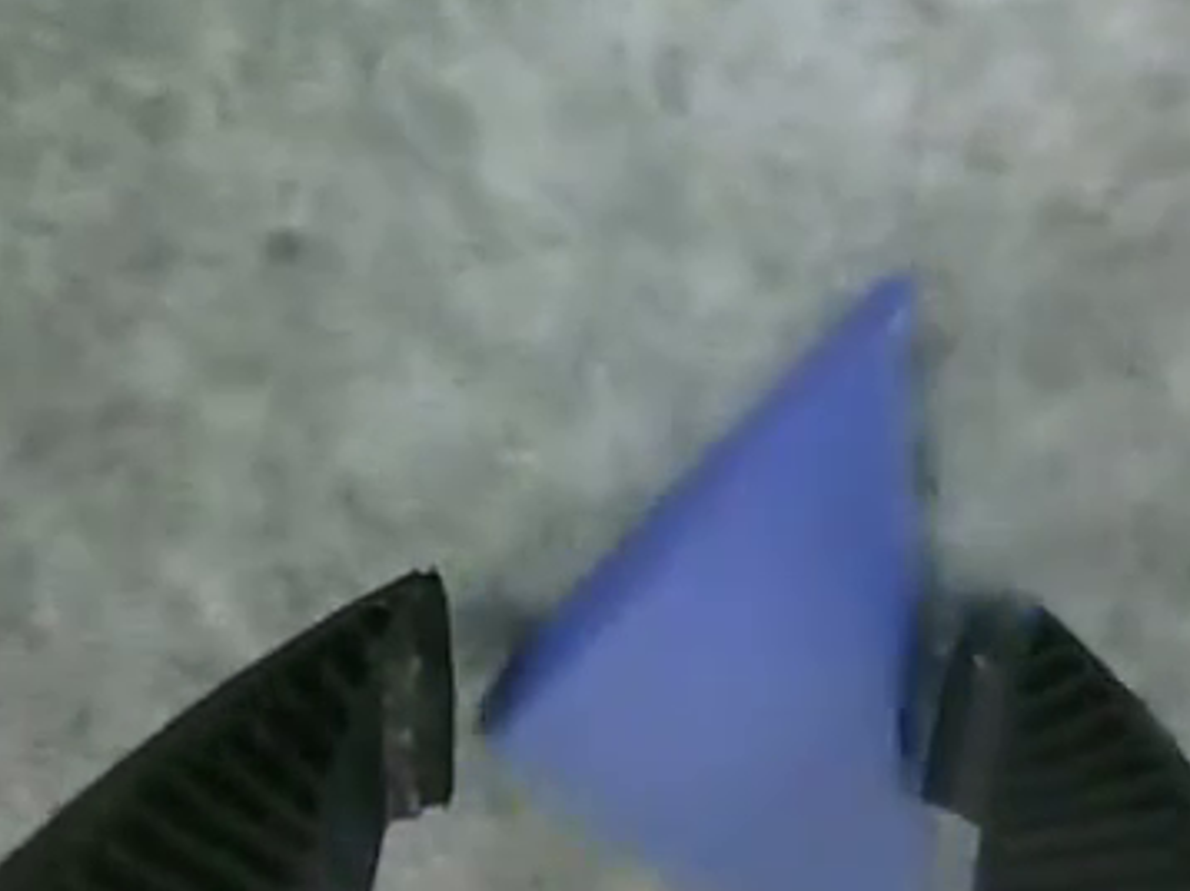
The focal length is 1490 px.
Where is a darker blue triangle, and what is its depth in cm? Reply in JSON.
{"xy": [756, 639], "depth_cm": 11.9}
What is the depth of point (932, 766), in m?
0.118
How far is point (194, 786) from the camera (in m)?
0.099
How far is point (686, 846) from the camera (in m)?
0.128
